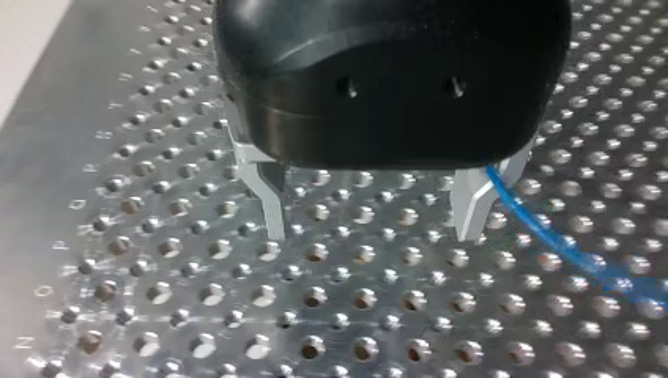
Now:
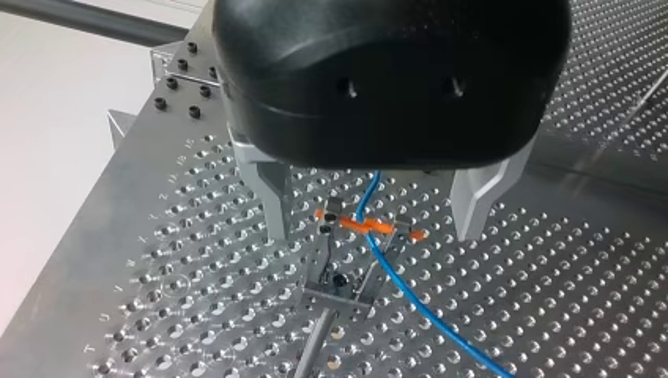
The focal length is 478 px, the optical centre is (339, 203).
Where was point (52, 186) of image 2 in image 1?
out of view
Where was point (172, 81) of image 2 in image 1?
out of view
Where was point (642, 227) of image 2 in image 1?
out of view
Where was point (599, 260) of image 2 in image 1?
out of view
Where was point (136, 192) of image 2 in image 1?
out of view
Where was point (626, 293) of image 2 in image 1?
out of view
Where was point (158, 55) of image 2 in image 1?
out of view
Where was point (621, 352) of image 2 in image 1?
out of view
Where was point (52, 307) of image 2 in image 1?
[62, 75]
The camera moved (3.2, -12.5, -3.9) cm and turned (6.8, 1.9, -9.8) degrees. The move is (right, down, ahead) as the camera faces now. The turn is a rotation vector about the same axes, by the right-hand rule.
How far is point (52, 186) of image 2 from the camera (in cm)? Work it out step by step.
Same point in image 1: out of view, so can't triangulate
Depth by eye ≈ 35.6 cm
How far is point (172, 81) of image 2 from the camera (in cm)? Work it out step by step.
Same point in image 1: out of view, so can't triangulate
Depth by eye ≈ 43.9 cm
